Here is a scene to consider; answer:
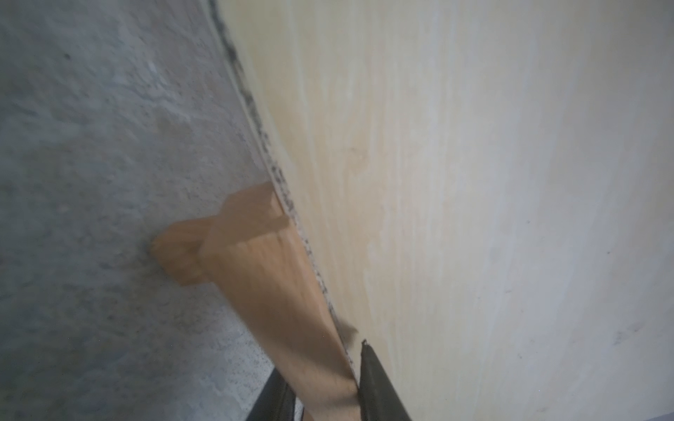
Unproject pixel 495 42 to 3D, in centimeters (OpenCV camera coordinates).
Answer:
(3.5, -3.4, 4.9)

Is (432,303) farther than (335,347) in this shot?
Yes

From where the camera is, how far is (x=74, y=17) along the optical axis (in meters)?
0.063

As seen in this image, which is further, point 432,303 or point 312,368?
point 432,303

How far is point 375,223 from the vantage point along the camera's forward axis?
6.4 centimetres

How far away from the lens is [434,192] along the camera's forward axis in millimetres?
62

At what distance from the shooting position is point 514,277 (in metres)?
0.086

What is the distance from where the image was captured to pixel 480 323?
9.6 centimetres

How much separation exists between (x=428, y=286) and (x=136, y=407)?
9.9 centimetres

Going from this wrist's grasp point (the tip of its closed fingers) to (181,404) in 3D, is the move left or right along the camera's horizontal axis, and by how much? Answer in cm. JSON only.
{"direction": "left", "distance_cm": 5.1}

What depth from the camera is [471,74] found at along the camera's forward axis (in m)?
0.051

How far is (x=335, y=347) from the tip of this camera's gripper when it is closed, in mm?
38

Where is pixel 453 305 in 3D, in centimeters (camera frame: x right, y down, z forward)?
(4.8, 3.0, 8.9)

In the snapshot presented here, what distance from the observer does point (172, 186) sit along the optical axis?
85 millimetres

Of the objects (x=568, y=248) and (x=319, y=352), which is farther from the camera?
(x=568, y=248)

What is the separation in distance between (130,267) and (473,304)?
0.118 m

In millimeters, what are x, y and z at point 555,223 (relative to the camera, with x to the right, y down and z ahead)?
(74, 1, 76)

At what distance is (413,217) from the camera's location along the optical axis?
2.56 inches

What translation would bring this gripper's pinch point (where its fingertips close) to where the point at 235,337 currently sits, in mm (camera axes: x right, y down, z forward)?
(-41, -1, 11)

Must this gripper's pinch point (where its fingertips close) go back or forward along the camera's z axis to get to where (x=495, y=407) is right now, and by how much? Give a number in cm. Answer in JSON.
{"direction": "forward", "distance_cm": 3.4}

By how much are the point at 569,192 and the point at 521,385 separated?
10.8cm

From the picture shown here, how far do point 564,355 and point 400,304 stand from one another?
0.336 ft

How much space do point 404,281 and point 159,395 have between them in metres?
0.088

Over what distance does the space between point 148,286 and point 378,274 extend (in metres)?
0.074

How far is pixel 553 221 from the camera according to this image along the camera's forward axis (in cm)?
7.6
